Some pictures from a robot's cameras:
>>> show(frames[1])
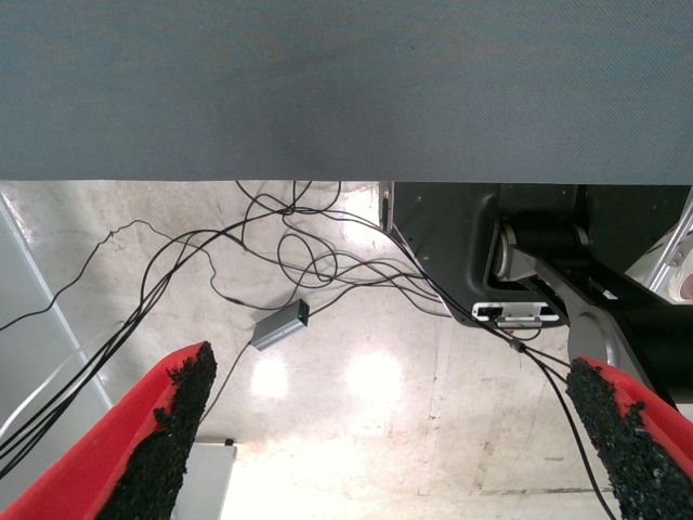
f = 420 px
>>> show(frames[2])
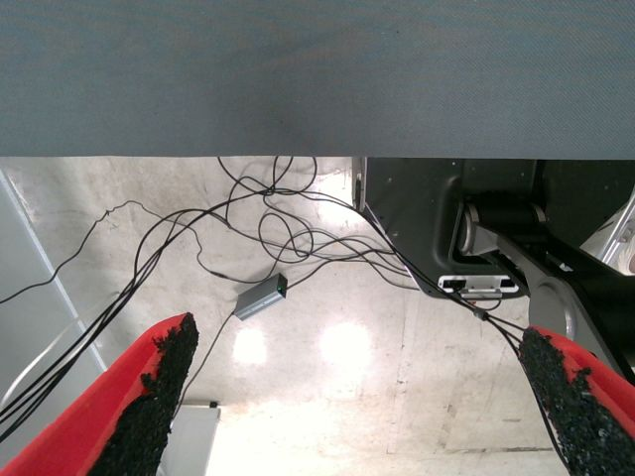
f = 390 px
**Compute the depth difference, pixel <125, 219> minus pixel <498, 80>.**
110 centimetres

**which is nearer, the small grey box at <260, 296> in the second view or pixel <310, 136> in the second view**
pixel <310, 136> in the second view

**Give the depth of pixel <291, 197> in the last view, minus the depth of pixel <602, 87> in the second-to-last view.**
105 centimetres

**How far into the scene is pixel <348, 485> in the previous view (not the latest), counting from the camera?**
217 centimetres

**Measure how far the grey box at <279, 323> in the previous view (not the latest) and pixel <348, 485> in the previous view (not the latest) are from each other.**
126 centimetres

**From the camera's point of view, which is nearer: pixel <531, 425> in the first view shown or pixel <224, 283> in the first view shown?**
pixel <224, 283> in the first view shown

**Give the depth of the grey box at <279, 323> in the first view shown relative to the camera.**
139 centimetres

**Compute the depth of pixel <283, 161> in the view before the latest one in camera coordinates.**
21 centimetres

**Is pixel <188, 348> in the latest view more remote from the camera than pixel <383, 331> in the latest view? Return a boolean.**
false

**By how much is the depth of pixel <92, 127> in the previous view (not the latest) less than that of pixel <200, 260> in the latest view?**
120 centimetres

